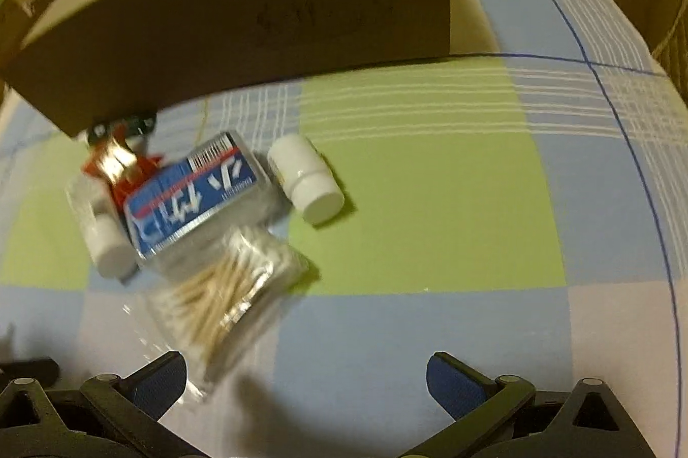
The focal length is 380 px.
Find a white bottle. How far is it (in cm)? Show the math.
Position in the image: (299, 168)
Edges: (283, 190), (327, 166)
Apparent size = sqrt((327 - 283)^2 + (190 - 166)^2) = 50 px
True size ≈ 2.6 cm
Depth = focal length * true size / apparent size = 380 * 2.6 / 50 = 19.8 cm
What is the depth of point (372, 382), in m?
0.169
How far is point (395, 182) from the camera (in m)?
0.204
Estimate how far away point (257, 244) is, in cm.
18.4
